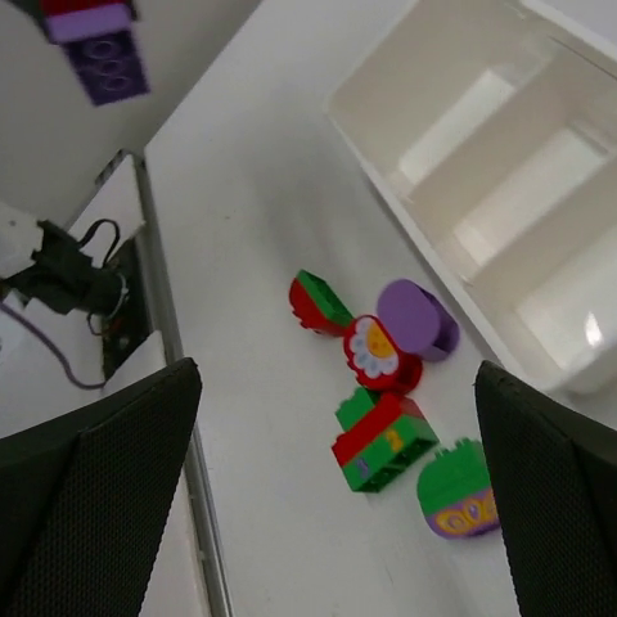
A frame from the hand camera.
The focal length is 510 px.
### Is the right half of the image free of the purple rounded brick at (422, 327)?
no

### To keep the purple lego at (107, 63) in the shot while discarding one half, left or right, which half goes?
right

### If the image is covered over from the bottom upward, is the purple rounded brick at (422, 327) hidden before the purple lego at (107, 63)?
yes

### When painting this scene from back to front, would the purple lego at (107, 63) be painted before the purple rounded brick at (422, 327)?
no

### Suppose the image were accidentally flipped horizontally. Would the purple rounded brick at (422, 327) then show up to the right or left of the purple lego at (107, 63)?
left

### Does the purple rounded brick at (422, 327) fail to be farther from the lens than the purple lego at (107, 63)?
no

